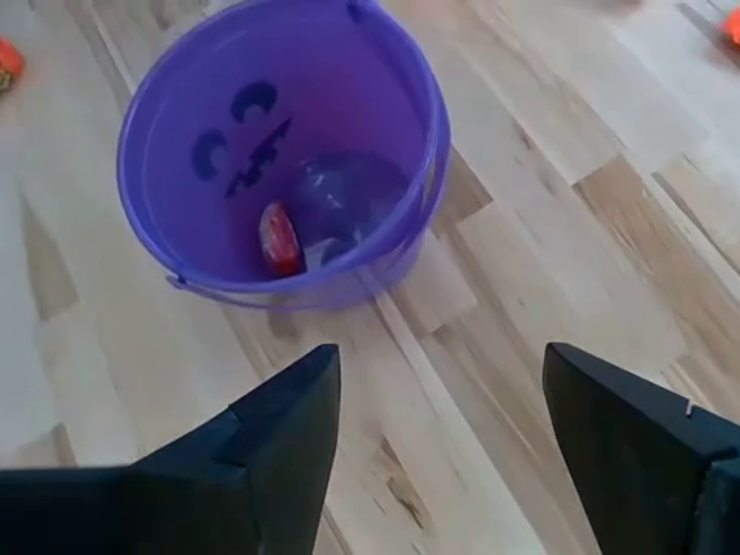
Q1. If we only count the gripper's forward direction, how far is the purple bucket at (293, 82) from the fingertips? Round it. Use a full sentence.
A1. Along the gripper's pointing direction, the purple bucket at (293, 82) lies ahead of the fingertips by 21 centimetres.

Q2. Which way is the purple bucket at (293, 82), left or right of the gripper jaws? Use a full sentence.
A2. The purple bucket at (293, 82) is positioned to the gripper's left.

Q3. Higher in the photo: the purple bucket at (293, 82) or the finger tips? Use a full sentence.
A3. The purple bucket at (293, 82) is higher in the photo.

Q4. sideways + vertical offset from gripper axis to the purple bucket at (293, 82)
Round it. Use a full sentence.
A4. Aligning the claw with the purple bucket at (293, 82) in the tool frame takes 7 centimetres left and 6 centimetres up.

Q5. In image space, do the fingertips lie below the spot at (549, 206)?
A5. Yes.

